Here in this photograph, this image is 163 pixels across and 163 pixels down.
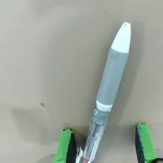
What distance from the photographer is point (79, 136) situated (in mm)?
150

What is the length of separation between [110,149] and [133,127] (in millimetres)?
27

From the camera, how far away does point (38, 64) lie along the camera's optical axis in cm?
12.8

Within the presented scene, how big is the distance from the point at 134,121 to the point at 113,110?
18 mm

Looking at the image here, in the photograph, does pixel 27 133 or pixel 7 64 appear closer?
pixel 7 64

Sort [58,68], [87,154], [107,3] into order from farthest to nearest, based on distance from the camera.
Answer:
1. [87,154]
2. [58,68]
3. [107,3]

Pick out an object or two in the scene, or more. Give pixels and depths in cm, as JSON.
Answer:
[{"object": "silver-grey pen", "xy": [110, 83], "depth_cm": 12.1}]

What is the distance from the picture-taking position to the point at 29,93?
138mm

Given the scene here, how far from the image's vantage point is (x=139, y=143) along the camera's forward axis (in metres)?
0.123

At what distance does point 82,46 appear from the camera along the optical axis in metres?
0.120

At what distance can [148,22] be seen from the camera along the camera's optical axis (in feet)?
0.359

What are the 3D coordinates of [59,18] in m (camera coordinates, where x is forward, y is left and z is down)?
(0.115, 0.013, -0.037)

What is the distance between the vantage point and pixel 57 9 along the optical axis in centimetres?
11.3

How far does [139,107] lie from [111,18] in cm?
6.2

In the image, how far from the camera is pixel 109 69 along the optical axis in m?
0.118

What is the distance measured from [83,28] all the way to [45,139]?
0.295 feet

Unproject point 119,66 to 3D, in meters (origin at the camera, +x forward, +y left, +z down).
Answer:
(0.116, -0.022, -0.009)

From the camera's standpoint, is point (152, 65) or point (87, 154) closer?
point (152, 65)
